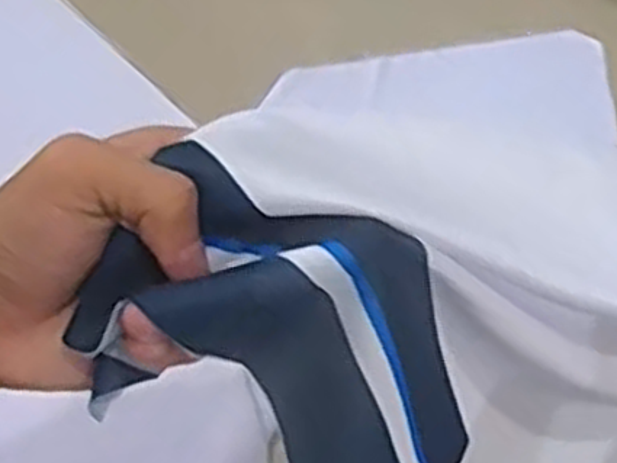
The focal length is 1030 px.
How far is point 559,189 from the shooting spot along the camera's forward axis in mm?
381

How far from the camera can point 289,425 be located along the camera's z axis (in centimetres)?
38.1

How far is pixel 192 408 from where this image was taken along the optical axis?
782mm

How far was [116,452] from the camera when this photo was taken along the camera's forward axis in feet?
2.538

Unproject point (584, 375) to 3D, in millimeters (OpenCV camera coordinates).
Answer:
(102, 53, 373)

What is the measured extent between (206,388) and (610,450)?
386mm

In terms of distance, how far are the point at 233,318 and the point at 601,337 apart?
5.72 inches

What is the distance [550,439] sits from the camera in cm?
46.3

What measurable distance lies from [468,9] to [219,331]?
971mm

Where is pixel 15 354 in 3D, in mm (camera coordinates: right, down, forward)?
(-99, 42, 358)

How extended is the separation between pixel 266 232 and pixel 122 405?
1.570 feet

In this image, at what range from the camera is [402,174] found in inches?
14.10

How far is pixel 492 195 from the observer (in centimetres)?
36.5

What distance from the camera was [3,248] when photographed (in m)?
0.335

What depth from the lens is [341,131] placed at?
1.208 feet

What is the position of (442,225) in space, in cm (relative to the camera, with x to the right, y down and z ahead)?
(4.5, -0.2, 34.2)
